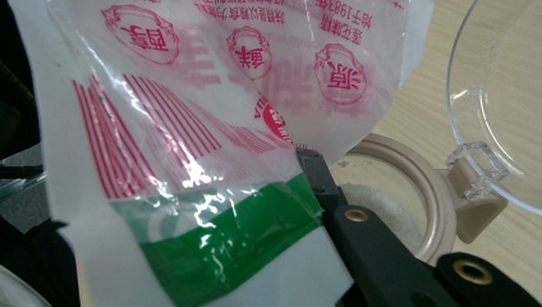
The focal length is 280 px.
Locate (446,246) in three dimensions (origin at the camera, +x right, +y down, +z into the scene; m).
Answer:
(0.068, 0.035, 0.105)

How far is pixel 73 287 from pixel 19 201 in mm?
1202

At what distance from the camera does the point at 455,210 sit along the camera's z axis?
118 millimetres

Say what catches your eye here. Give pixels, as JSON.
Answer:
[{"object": "green band", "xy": [224, 224]}]

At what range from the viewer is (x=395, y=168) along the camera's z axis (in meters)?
0.128

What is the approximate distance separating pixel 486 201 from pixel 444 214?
2.2cm

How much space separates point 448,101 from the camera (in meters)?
0.115

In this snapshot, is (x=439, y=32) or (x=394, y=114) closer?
(x=394, y=114)

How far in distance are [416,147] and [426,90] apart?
0.243 ft

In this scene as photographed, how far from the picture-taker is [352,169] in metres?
0.141

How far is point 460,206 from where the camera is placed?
0.117 m

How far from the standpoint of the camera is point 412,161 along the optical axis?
128 millimetres

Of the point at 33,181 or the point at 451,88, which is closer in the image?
the point at 451,88

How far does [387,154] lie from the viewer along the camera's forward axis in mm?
130

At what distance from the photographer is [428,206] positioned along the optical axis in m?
0.118

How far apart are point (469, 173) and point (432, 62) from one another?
229 millimetres

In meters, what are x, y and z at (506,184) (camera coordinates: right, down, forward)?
(0.088, 0.011, 0.102)

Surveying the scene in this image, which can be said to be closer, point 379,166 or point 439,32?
point 379,166
